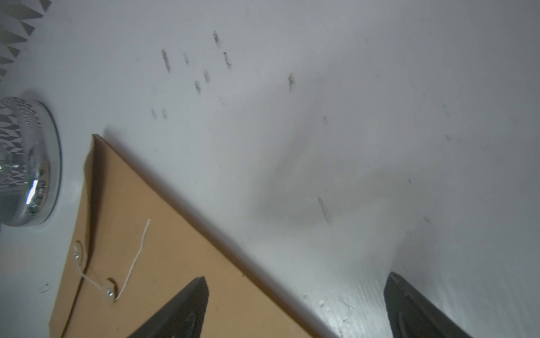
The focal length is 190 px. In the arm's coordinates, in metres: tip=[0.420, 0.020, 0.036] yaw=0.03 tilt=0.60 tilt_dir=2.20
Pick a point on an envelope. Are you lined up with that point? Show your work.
Envelope: pixel (179, 256)
Going straight down, the gripper lands at: (299, 264)
Error right in the image ≈ -0.099 m
Error up in the image ≈ -0.010 m, after correcting for the viewing angle (in raw pixels, the point is above the landing spot)
Image right, in the arm's axes = (cos(yaw), sin(yaw)) = (cos(0.03), sin(0.03)) = (1.000, 0.030)
Image up, in the arm's axes = (-sin(yaw), cos(yaw)) = (-0.030, 1.000)
Move = error right × image right + error up × image up = -0.099 × (1.000, 0.030) + (-0.010) × (-0.030, 1.000) = (-0.099, -0.013) m
Goal = tip + move = (0.420, 0.020) + (-0.099, -0.013) = (0.321, 0.007) m
Length of the move = √((-0.099)² + (-0.013)²) = 0.100 m
Lined up (within 0.02 m)? 0.100 ≥ 0.02, so no
